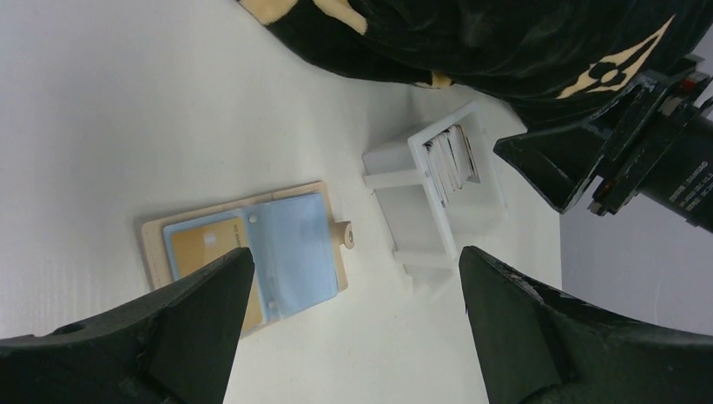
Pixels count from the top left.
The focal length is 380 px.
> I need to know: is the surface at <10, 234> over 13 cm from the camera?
Yes.
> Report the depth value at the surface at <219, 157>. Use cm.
28.4 cm.
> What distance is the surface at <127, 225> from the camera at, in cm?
24.2 cm.
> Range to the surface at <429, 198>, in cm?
33.2 cm.
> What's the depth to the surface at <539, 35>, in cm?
36.2 cm.
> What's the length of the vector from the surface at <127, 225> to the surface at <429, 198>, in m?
0.232 m.
